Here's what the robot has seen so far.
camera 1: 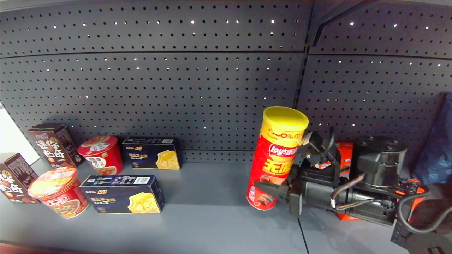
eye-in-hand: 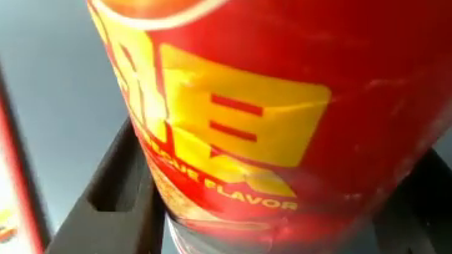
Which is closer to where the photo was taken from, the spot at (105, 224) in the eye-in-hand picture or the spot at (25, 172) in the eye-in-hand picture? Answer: the spot at (105, 224) in the eye-in-hand picture
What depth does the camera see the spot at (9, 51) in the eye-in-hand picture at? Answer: roughly 352 millimetres
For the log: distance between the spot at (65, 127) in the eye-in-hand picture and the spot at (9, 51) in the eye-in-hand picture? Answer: roughly 107 millimetres
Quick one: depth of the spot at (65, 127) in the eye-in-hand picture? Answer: roughly 304 millimetres
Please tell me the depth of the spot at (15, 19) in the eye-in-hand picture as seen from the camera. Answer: roughly 378 millimetres
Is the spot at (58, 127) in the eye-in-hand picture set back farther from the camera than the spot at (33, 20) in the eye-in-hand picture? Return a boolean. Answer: false
